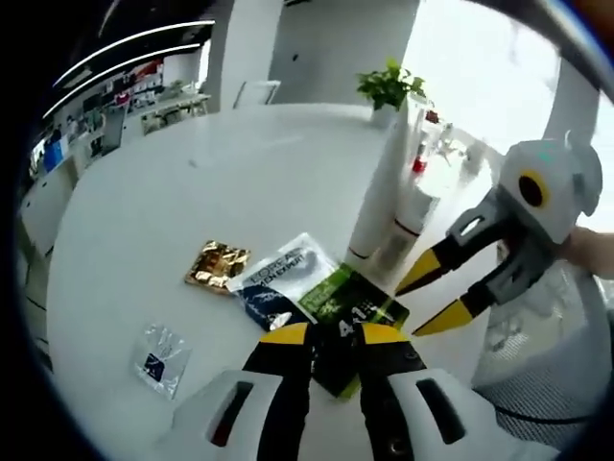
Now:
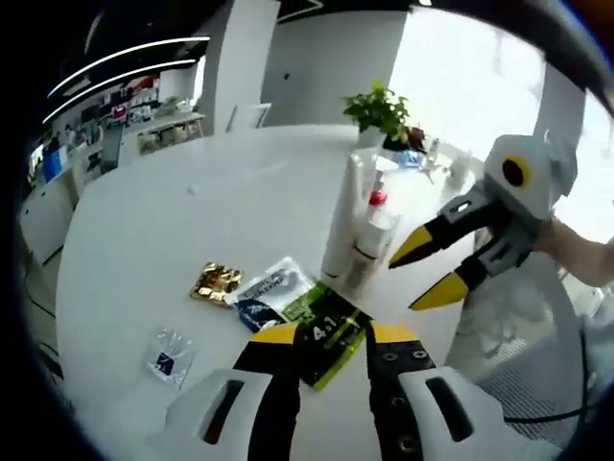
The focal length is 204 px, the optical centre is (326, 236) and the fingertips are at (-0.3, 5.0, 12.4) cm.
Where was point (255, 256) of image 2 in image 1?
[265, 234]
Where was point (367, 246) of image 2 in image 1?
[410, 219]
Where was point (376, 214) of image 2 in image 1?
[420, 181]
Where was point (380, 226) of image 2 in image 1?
[429, 193]
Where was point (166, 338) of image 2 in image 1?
[155, 335]
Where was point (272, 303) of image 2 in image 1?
[287, 289]
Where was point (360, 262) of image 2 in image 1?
[399, 239]
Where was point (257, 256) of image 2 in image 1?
[267, 234]
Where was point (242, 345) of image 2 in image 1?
[250, 343]
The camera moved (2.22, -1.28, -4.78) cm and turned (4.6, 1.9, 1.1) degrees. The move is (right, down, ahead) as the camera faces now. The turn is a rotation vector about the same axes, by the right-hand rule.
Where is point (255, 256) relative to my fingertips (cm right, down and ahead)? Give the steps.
In image 1: (265, 234)
Lens distortion: small
Corrected for the turn = (265, 234) rotated by (-4.6, -1.9, -1.1) degrees = (258, 252)
Disparity in y = 252 - 256 = -4 px, too small to triangulate
Depth: about 29.6 cm
Right of the camera: about -10.8 cm
Down from the camera: about 3.1 cm
From the fingertips = (right, down, depth) - fingertips = (-10.8, 3.1, 29.6) - (-0.3, 5.0, 12.4) = (-10.5, -1.9, 17.2) cm
Is that point where the fingertips would close? no
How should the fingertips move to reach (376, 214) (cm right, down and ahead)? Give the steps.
In image 1: (420, 181)
Lens distortion: too large to triangulate
Depth: about 21.3 cm
Right of the camera: about 5.4 cm
Down from the camera: about -2.3 cm
From the fingertips = (right, down, depth) - fingertips = (5.4, -2.3, 21.3) - (-0.3, 5.0, 12.4) = (5.7, -7.3, 8.9) cm
Is that point where the fingertips would close? no
